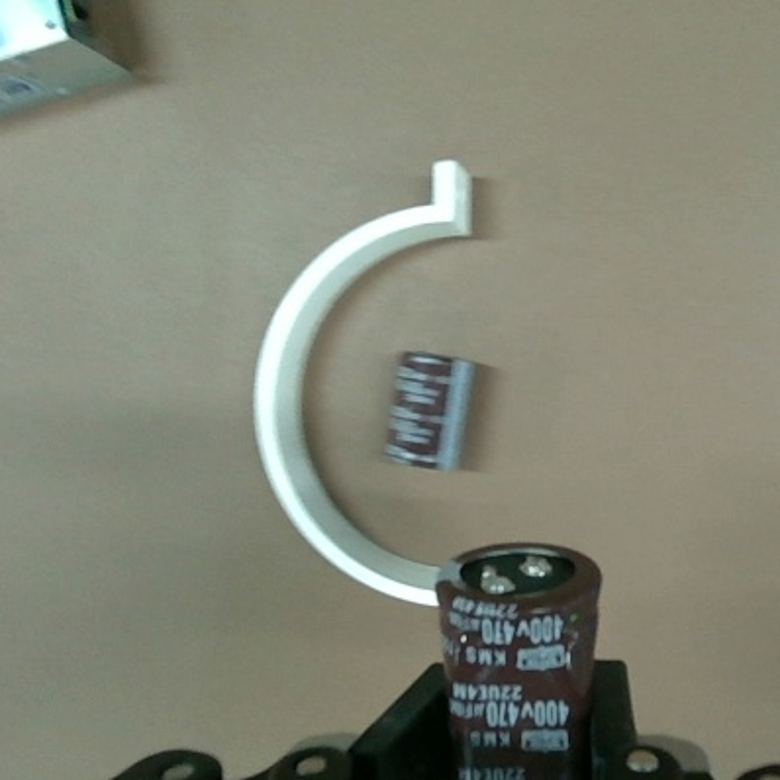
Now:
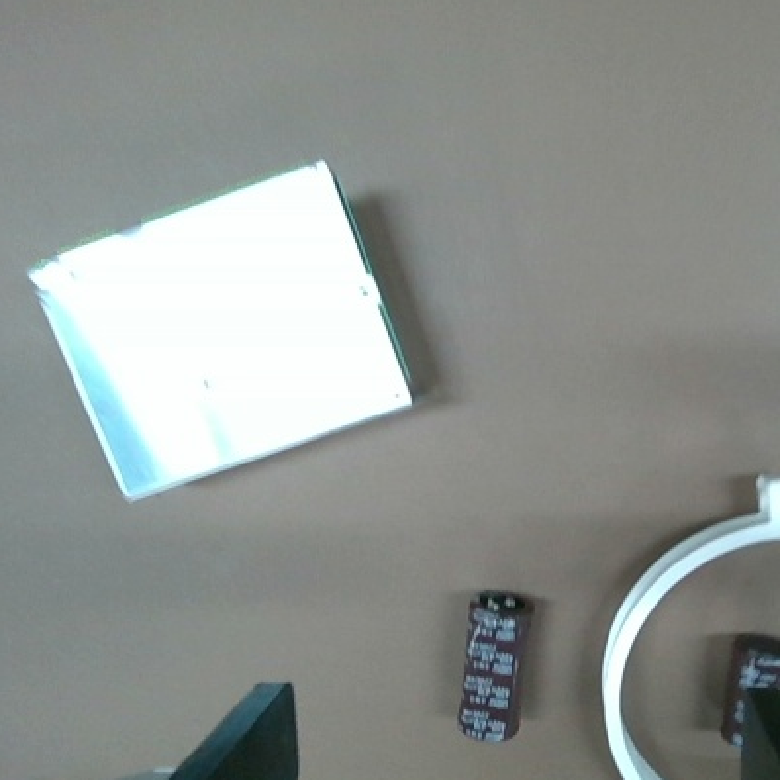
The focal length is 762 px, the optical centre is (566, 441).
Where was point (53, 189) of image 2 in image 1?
out of view
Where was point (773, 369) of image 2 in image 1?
[472, 59]
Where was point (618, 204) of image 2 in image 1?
out of view
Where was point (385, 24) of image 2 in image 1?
out of view
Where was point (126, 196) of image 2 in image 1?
out of view
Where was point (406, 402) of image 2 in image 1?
[66, 40]
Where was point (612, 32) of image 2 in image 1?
out of view
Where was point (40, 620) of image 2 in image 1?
out of view
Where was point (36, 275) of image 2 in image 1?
out of view
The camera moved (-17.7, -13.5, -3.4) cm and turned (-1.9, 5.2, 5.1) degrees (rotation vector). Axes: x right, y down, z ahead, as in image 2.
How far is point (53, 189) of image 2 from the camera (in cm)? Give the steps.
In image 1: out of view, so can't triangulate
Depth by eye ≈ 33.5 cm
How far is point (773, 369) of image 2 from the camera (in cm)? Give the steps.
In image 1: (472, 59)
Lens distortion: small
Without the rotation = (472, 59) rotated by (1.9, -5.2, -5.1) degrees = (362, 33)
Disparity in x = 362 - 773 = -411 px
Pixels from centre = 362 - 566 = -204 px
Depth = (focal length · move right - pixels from centre · move ahead) / disparity = (762 · (-17.7) - (-204) · (-3.4)) / (-411) = (-13487.4 - 693.6) / (-411) = -14181 / (-411) = 34.5 cm
